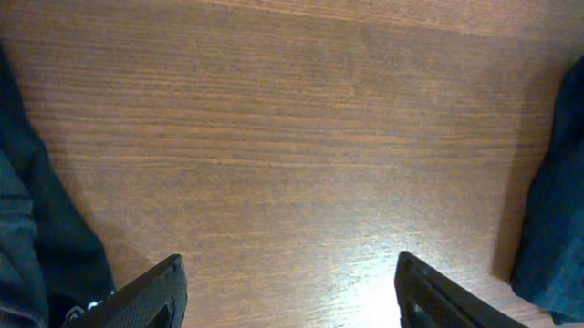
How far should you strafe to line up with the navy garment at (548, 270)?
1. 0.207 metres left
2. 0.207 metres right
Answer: 2. 0.207 metres right
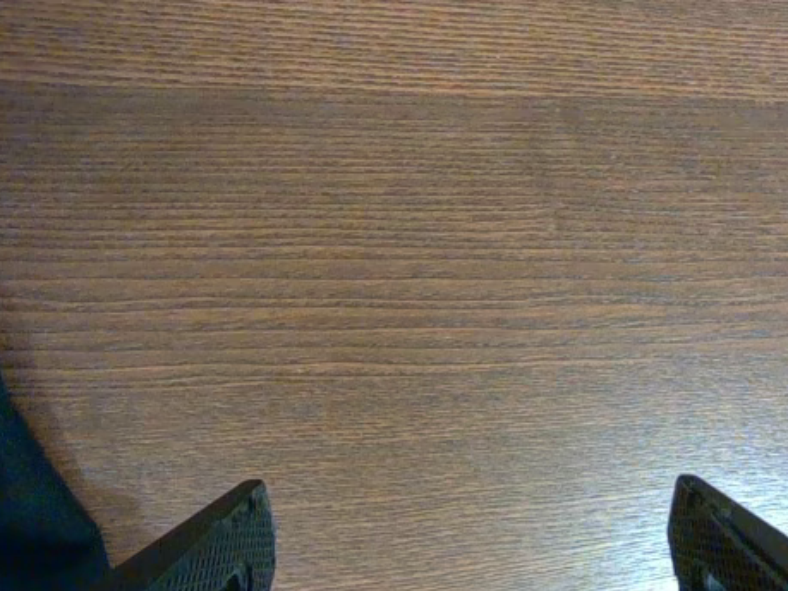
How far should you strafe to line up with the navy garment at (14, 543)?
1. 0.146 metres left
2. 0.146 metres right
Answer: 1. 0.146 metres left
